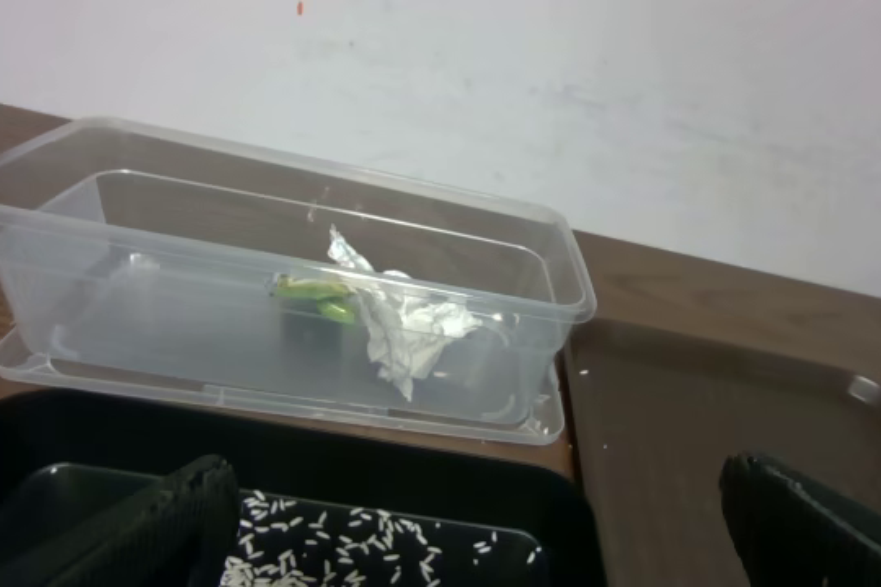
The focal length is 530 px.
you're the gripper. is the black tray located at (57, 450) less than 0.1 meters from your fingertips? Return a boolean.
false
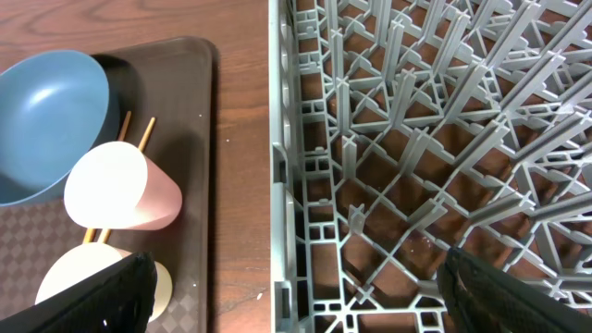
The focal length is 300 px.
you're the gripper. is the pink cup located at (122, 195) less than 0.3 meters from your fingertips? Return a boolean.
true
